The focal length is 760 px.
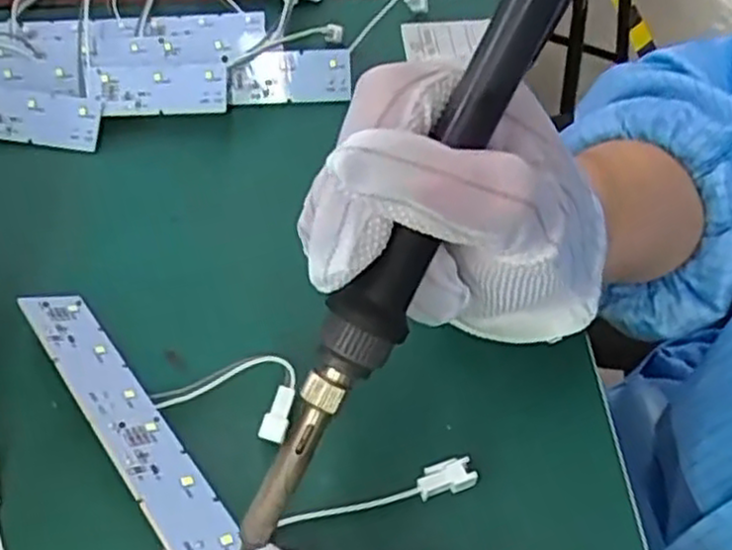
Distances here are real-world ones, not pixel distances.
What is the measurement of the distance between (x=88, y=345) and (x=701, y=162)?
248 mm

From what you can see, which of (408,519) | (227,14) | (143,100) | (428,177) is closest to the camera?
(428,177)

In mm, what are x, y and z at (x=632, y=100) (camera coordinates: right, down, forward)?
(114, -75, 330)

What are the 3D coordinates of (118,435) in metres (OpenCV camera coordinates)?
(-0.080, 0.052, 0.242)

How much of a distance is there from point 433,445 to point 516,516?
3.5cm

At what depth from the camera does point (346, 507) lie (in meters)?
0.247

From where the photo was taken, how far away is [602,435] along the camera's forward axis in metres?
0.253

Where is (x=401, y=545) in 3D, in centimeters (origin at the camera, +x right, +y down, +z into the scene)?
(1.1, 8.7, 24.3)

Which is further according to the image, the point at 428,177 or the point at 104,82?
the point at 104,82

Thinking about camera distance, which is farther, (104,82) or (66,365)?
(104,82)

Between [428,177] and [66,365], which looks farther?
[66,365]

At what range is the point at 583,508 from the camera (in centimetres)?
24.3

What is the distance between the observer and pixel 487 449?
0.255 meters

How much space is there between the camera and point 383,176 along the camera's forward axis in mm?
170

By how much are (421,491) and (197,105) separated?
20.6cm

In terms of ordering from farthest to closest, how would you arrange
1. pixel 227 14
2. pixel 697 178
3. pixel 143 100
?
pixel 227 14 > pixel 143 100 > pixel 697 178

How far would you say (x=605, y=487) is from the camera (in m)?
0.245

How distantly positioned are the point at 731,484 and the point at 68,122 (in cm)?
31.3

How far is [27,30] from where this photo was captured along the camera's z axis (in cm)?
38.6

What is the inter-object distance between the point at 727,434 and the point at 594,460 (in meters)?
0.060

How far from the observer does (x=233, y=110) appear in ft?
1.190

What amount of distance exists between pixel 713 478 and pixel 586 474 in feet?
0.221

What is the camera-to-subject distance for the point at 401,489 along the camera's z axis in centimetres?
25.1
